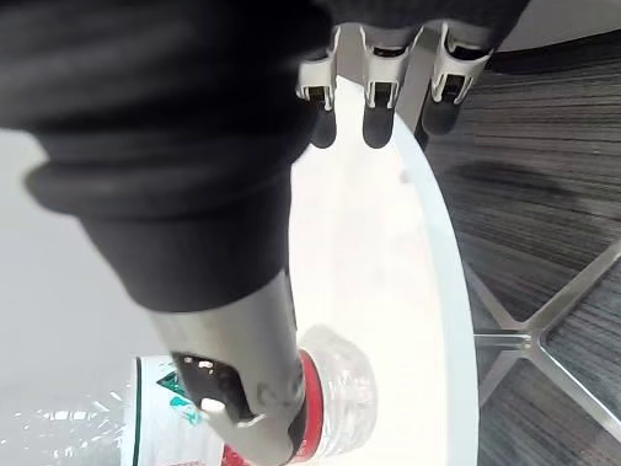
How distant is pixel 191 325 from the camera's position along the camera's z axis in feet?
0.23

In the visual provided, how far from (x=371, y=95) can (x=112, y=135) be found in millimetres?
124

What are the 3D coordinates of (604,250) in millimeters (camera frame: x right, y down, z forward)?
(507, 29, 625)

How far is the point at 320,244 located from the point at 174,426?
0.16m

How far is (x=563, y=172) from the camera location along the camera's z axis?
704 millimetres

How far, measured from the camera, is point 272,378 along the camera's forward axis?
8.3 cm

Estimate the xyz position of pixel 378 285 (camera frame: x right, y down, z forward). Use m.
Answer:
(0.041, 0.032, 0.223)

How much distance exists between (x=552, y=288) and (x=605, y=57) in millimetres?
437

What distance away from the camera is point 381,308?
0.709 feet

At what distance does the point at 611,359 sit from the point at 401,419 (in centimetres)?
60.8

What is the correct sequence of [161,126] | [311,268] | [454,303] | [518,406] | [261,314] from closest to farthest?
[161,126], [261,314], [454,303], [311,268], [518,406]

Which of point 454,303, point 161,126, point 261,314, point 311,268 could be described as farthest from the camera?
point 311,268

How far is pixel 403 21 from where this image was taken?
0.207 ft

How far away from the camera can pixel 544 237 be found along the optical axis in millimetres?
718

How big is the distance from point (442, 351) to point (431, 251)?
5.0 centimetres

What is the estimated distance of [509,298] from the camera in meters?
0.76

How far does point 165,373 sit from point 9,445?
0.06 metres

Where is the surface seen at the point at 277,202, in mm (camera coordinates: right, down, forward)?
(-6, -5, 64)

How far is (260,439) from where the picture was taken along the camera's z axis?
0.293ft

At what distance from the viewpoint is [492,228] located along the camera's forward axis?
2.686ft

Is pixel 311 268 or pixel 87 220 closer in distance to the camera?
pixel 87 220

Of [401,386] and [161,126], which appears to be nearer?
[161,126]
